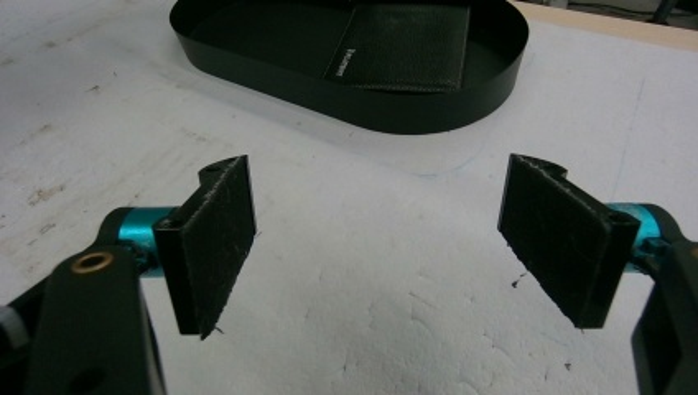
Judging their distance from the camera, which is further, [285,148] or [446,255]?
[285,148]

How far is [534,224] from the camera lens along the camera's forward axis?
0.093 meters

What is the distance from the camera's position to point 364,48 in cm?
26.2

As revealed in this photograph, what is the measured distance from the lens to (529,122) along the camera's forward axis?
0.724 feet

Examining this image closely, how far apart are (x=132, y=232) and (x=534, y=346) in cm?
14.6

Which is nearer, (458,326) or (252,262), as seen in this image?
(458,326)

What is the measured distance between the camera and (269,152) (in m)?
0.226

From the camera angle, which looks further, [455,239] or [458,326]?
[455,239]

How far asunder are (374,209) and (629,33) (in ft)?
0.886

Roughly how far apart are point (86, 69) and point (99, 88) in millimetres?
41

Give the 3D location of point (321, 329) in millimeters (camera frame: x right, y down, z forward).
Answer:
(-11, 57, 153)

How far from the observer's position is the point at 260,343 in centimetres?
15.2

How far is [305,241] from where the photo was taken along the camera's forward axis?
18.2 cm

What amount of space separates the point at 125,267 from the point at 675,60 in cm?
33.8

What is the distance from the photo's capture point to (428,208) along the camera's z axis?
0.188 meters

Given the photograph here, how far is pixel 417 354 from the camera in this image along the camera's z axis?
5.65 inches

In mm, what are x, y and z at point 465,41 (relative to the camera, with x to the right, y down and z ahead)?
(82, -109, 251)
